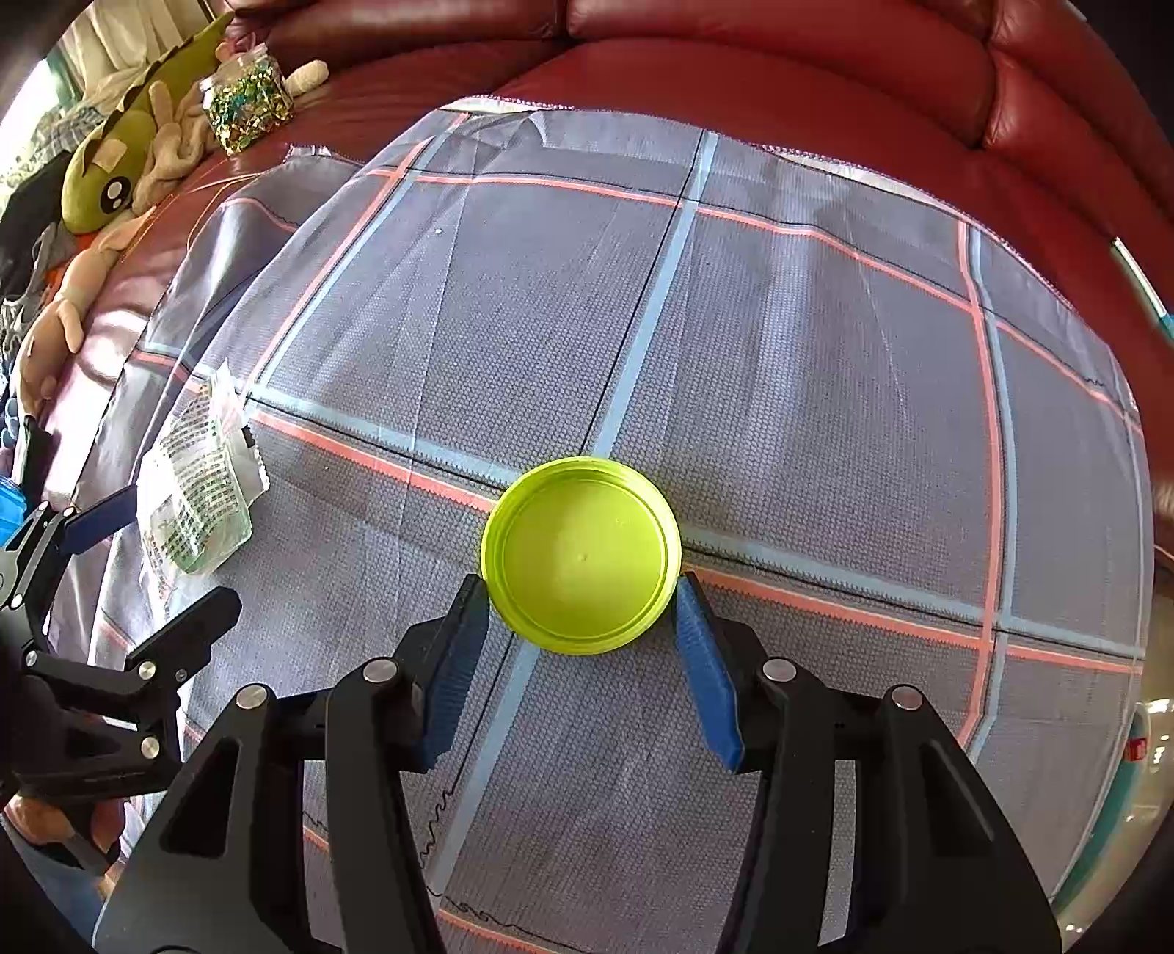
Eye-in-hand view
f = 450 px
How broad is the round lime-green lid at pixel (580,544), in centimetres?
That'd be about 5.5 cm.

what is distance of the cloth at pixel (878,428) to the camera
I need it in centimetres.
14.0 cm, roughly.

